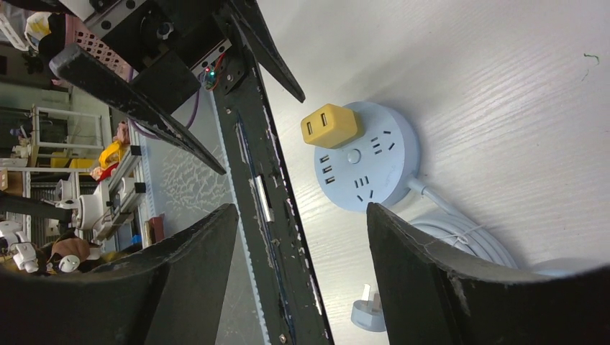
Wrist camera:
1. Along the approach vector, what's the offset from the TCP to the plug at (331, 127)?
118 mm
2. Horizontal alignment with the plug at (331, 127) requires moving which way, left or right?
Right
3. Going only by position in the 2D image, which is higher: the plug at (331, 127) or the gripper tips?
The plug at (331, 127)
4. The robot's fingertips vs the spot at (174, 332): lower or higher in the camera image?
Higher
